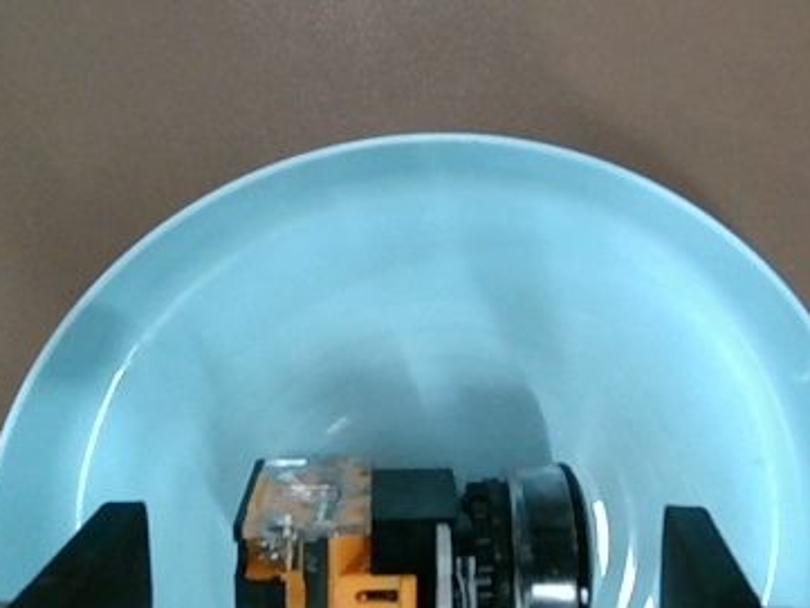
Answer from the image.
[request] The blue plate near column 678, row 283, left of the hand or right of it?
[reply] right
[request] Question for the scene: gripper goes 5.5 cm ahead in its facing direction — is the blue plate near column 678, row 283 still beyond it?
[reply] no
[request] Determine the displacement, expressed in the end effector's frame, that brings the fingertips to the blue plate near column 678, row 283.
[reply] 5.8 cm right, 4.7 cm up, 2.9 cm forward
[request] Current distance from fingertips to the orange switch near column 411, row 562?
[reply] 0.2 cm
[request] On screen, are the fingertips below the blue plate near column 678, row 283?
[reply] yes
